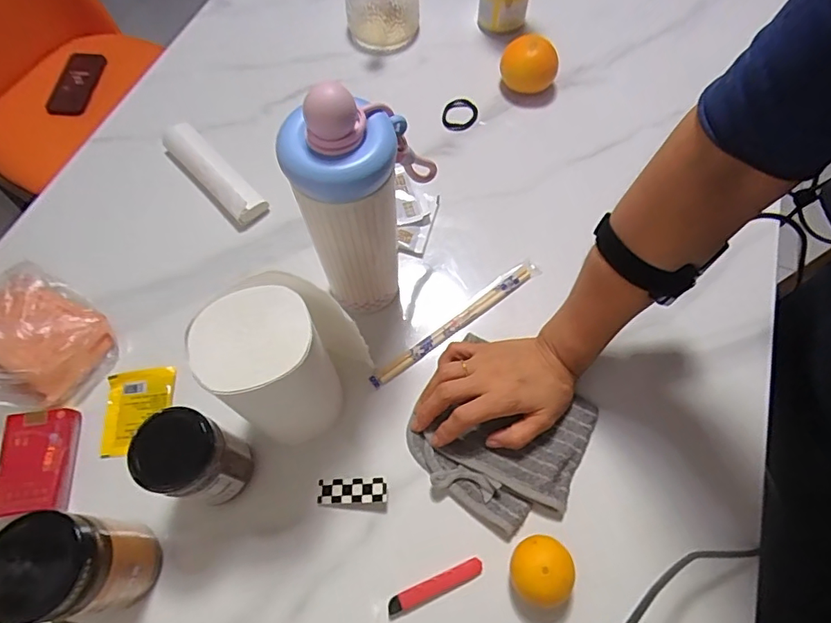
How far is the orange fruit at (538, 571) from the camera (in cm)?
39.0
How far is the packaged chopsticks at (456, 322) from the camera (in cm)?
50.2
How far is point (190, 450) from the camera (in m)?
0.368
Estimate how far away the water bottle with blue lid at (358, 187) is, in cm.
42.3
